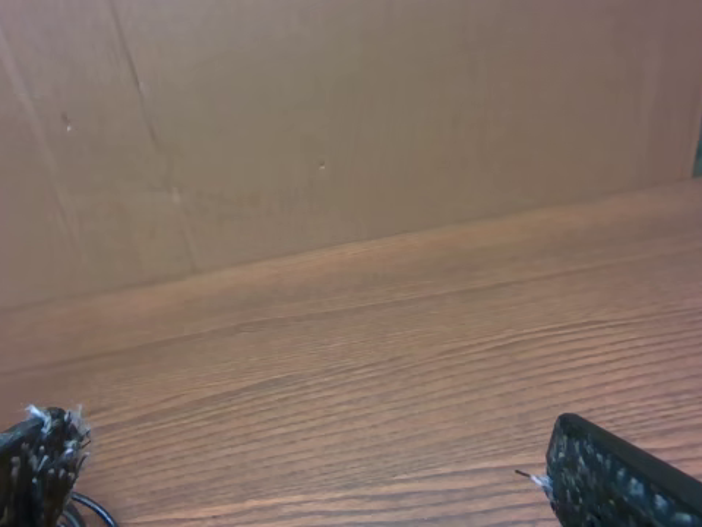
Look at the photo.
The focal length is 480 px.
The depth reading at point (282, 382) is 0.400 metres.
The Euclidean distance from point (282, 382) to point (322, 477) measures 0.108 metres.
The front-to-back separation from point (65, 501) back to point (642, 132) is 0.523 metres.
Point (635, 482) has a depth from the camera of 0.072 metres.
